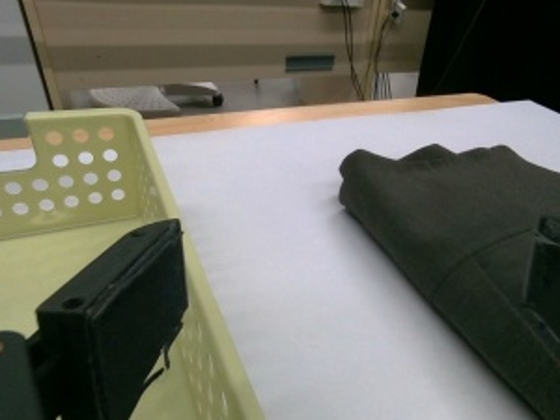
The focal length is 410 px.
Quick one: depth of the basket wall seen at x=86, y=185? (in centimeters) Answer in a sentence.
The basket wall seen at x=86, y=185 has a depth from the camera of 29.2 centimeters.

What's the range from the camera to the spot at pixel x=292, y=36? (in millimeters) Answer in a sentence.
The z-distance from the camera to the spot at pixel x=292, y=36 is 1502 millimeters.

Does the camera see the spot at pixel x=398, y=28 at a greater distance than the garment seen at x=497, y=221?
yes

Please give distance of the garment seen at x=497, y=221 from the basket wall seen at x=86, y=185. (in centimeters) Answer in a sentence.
The garment seen at x=497, y=221 and the basket wall seen at x=86, y=185 are 28.7 centimeters apart.

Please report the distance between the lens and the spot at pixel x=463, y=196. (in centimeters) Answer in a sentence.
Seen from the camera, the spot at pixel x=463, y=196 lies at a depth of 30.3 centimeters.

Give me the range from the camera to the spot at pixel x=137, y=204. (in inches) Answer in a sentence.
The spot at pixel x=137, y=204 sits 12.1 inches from the camera.

